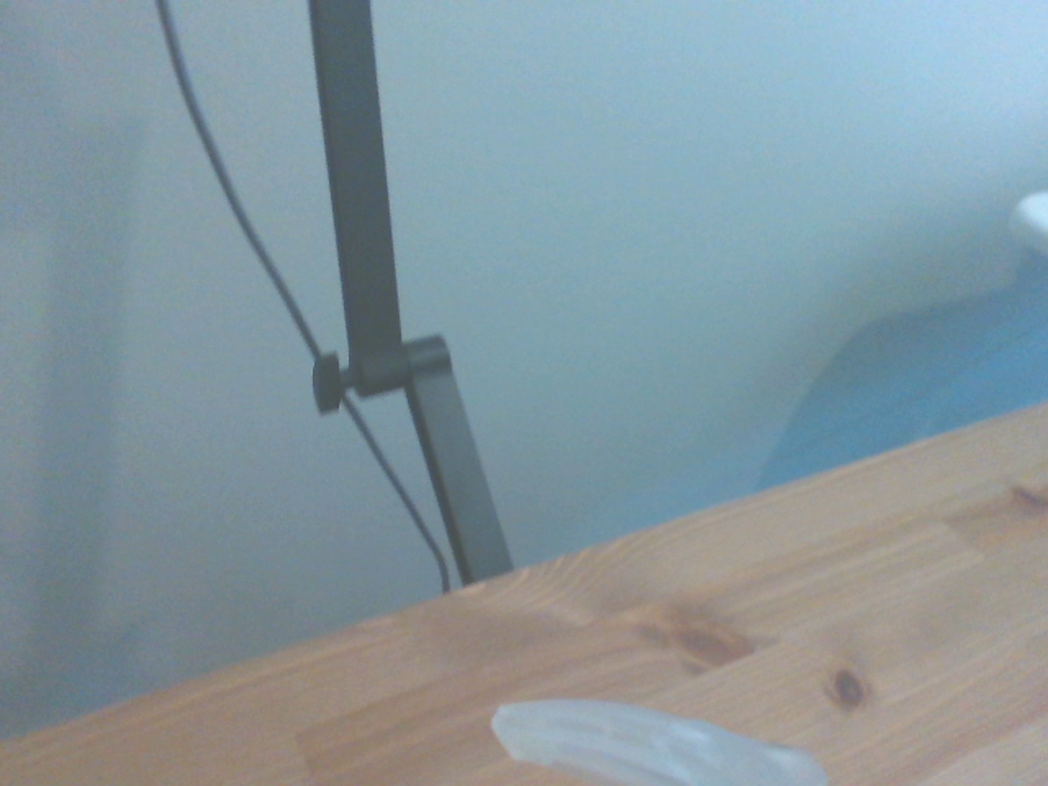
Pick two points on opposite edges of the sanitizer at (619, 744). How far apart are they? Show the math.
True size ~ 12.5 cm
Edge pixels: (497, 734), (814, 760)
Size in the image = sqrt((814 - 497)**2 + (760 - 734)**2) = 318 px
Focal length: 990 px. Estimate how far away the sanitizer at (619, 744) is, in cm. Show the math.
Distance = focal length * true size / size in the image = 990 * 12.5 / 318 = 38.9 cm
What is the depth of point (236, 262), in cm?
62.7
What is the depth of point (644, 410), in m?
0.897
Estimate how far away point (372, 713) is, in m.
0.391
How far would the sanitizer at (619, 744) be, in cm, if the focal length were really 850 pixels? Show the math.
Distance = focal length * true size / size in the image = 850 * 12.5 / 318 = 33.4 cm
